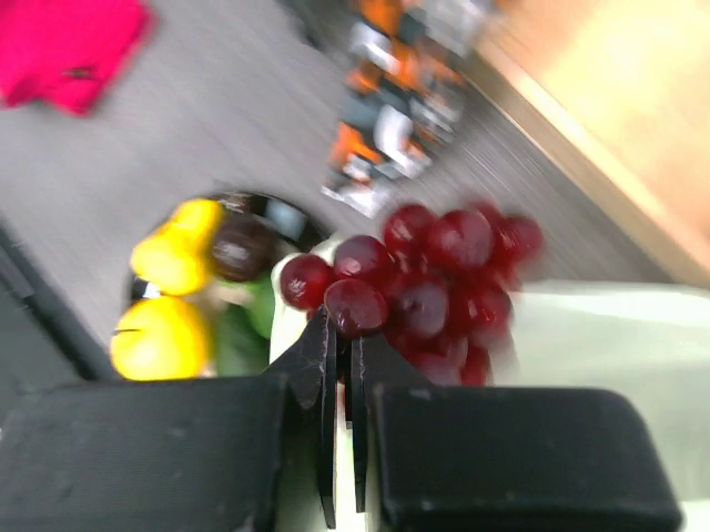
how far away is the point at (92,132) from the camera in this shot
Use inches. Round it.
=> approximately 18 in
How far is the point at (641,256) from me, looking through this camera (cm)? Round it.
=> approximately 39 cm
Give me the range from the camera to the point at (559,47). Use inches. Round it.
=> approximately 16 in
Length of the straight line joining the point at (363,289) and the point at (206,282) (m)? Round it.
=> approximately 0.29 m
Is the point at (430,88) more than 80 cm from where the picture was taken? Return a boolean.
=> false
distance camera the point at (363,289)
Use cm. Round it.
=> approximately 12 cm
